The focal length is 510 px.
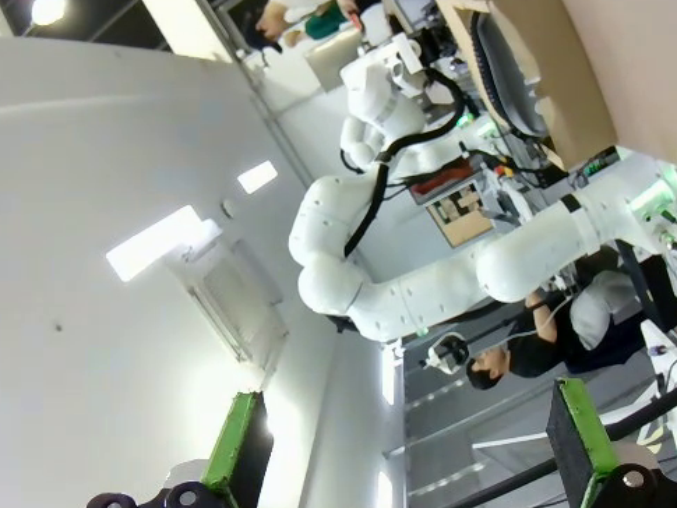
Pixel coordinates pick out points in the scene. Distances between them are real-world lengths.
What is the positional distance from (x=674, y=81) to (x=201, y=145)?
149.39 inches

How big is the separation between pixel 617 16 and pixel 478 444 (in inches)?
150.54

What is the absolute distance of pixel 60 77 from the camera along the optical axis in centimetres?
250.6

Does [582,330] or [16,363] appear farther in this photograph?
[582,330]

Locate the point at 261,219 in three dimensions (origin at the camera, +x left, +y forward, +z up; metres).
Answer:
(0.640, 4.196, 0.285)

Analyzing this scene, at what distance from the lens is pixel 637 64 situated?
413mm

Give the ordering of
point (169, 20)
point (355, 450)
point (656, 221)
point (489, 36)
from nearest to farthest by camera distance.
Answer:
1. point (489, 36)
2. point (656, 221)
3. point (355, 450)
4. point (169, 20)

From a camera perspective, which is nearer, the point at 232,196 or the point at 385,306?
the point at 385,306

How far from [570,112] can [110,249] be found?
2.259m

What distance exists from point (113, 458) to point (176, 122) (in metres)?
2.600

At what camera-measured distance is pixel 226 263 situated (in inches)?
127.24

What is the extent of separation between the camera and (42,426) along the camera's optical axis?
1514 mm

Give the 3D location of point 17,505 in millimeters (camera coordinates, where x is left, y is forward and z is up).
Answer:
(1044, 1252, -785)

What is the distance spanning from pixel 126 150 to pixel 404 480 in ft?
10.709

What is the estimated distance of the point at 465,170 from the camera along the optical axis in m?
3.300

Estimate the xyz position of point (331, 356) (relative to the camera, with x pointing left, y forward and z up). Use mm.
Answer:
(62, 4048, -826)

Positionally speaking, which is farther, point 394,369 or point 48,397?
point 394,369

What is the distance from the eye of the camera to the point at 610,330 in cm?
277.7

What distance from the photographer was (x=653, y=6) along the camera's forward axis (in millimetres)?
325

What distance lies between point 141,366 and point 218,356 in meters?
0.621

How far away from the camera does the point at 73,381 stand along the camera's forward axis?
1753 mm

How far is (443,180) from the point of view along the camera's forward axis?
3.349 m

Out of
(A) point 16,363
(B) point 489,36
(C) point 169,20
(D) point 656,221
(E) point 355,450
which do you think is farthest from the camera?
(C) point 169,20
